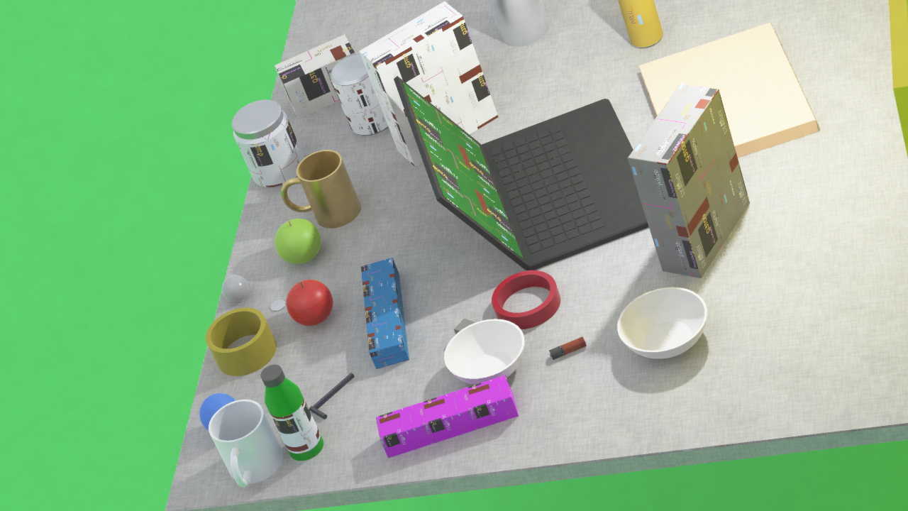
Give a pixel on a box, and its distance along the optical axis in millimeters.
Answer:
(446, 416), 3152 millimeters

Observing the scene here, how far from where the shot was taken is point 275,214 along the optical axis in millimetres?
3649

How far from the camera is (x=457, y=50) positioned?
11.715 feet

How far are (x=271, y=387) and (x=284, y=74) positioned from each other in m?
0.79

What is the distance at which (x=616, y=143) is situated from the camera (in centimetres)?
352.1

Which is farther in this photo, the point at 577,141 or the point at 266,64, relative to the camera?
the point at 266,64

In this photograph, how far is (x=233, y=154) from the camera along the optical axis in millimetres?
5079

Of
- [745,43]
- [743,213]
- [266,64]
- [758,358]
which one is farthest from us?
[266,64]

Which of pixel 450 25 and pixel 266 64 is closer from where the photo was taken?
pixel 450 25

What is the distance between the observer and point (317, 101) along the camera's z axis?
3.81m

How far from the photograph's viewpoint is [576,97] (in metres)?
3.65

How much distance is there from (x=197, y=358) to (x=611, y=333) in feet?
5.09

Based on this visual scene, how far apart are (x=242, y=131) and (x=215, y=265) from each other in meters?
1.21

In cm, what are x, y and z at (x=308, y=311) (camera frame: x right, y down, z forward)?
(-20.7, 7.9, 338.8)

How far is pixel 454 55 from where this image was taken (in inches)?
140.63

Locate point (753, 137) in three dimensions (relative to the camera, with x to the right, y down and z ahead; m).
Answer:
(0.432, -0.170, 3.422)

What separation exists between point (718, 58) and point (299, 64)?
26.74 inches

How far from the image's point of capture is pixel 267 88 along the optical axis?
5.23 meters
